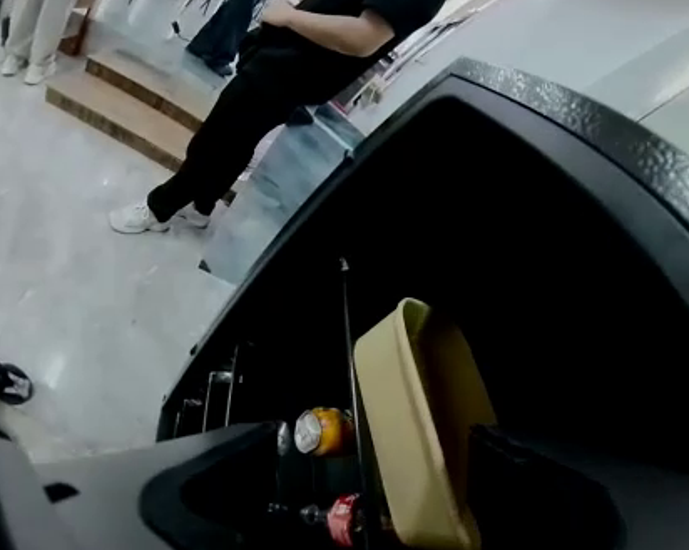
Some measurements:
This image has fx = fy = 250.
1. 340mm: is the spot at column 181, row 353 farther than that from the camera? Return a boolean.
true
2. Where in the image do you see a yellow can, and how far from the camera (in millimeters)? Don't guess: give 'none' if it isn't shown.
column 320, row 430, 257mm
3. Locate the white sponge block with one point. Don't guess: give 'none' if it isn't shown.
none
